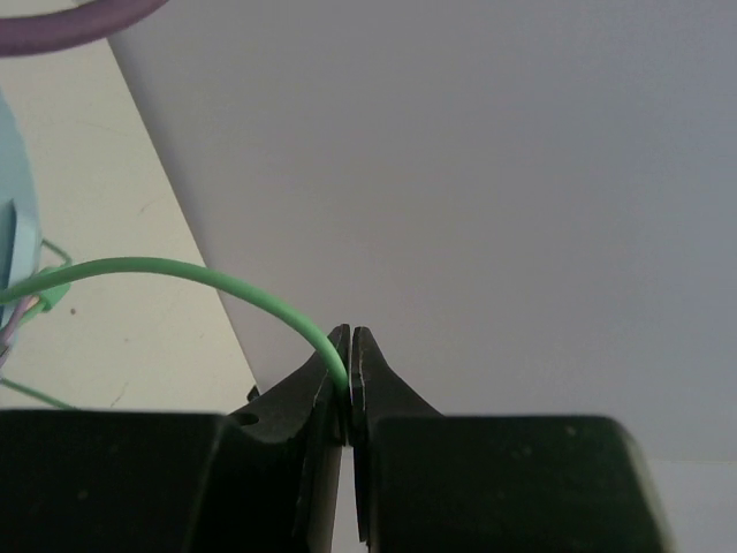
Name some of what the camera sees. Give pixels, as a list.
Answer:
- green cable (207, 277)

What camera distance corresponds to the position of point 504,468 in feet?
0.104

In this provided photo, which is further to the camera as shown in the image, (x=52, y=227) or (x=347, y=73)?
(x=347, y=73)

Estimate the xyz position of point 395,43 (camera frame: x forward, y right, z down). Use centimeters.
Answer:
(48.5, 2.9, -26.0)

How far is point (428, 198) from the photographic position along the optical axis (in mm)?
556

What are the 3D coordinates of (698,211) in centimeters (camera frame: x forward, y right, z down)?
(50.0, 36.9, -8.1)

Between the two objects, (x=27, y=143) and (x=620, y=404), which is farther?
(x=620, y=404)

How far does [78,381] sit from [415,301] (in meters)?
0.408

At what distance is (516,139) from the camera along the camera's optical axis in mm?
504

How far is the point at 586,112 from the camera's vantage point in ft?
1.565

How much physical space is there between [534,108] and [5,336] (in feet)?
1.624

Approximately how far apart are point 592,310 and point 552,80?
287mm

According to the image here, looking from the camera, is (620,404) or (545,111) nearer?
(545,111)

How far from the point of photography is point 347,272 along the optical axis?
63.1cm

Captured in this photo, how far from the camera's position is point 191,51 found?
53.8 cm

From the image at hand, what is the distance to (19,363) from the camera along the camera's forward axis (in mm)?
410

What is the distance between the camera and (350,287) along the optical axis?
0.642 meters

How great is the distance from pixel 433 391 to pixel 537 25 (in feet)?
1.627
